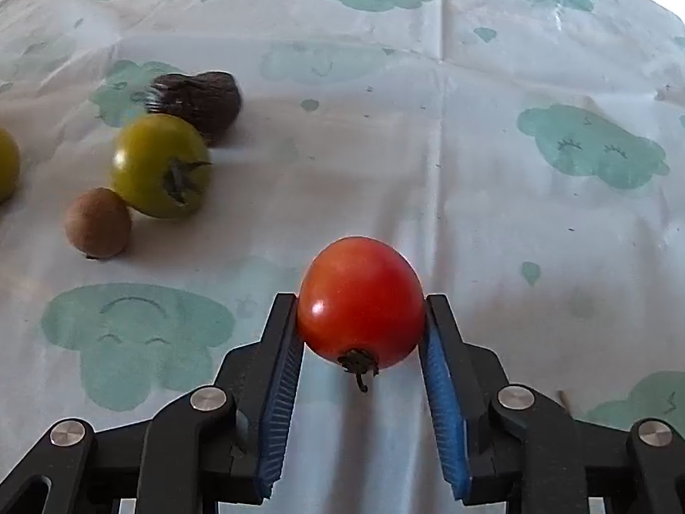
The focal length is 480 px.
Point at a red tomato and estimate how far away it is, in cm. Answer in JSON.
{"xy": [360, 298], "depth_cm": 10.2}
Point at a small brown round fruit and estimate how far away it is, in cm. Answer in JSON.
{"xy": [99, 218], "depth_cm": 13.9}
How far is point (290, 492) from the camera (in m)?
0.11
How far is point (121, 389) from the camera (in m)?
0.12
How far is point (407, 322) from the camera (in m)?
0.10
